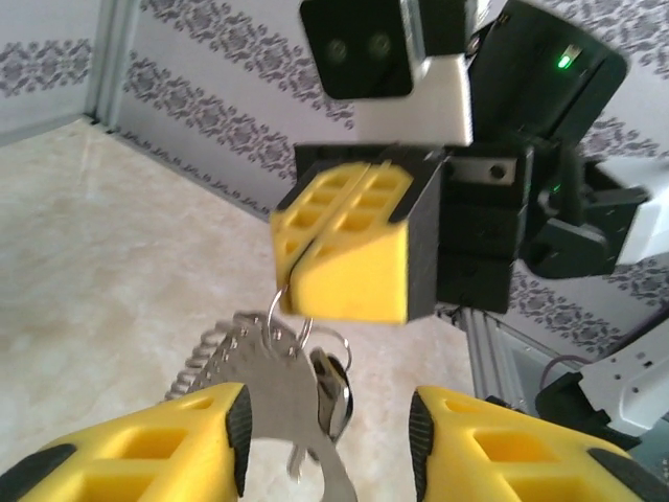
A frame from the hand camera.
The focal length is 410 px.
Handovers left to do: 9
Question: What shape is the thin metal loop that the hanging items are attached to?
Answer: Round, like a ring

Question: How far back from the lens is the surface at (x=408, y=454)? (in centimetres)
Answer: Around 44.5 centimeters

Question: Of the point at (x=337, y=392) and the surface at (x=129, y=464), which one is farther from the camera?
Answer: The point at (x=337, y=392)

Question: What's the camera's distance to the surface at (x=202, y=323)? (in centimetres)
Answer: Around 44.9 centimeters

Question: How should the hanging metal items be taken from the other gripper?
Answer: Grip them firmly before the other gripper releases

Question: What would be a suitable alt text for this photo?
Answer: A robot gripper with yellow fingers holds metal items on a ring above a pale surface while a second yellow-fingered gripper faces them.

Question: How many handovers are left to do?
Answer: 9 handovers

